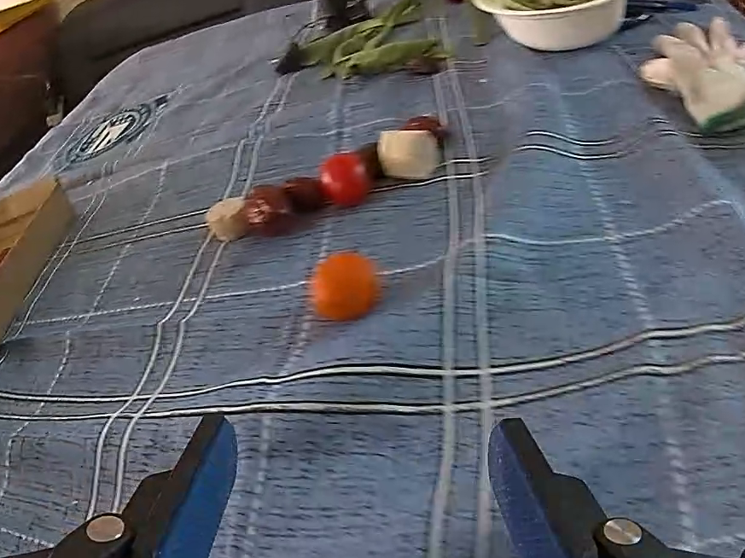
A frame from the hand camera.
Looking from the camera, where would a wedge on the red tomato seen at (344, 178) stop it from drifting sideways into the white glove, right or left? right
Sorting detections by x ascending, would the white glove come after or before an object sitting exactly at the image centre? after
